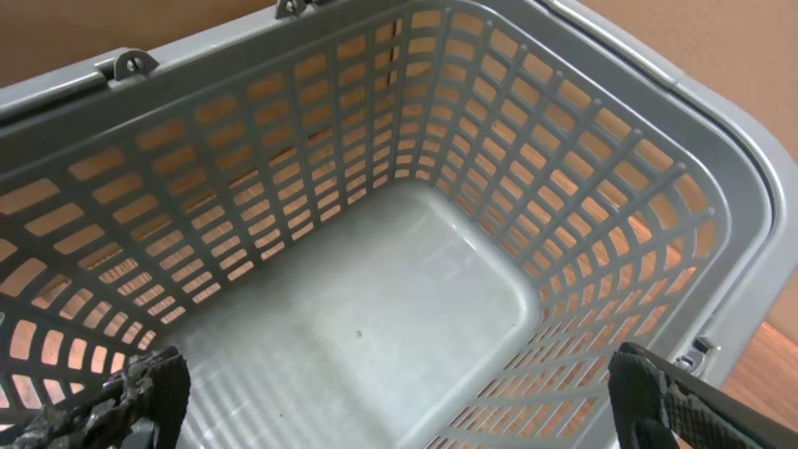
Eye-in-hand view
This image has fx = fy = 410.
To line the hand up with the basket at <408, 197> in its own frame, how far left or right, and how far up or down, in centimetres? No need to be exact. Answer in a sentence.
The in-plane displacement from the gripper axis to the basket at <408, 197> amounts to 1cm right and 11cm down.

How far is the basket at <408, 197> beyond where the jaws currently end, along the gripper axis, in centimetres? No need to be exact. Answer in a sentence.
To be level with the basket at <408, 197>, the gripper must still advance 38cm.

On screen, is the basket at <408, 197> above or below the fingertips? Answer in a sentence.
In the picture, the basket at <408, 197> is above the fingertips.

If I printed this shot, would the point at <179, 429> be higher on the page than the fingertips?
No.

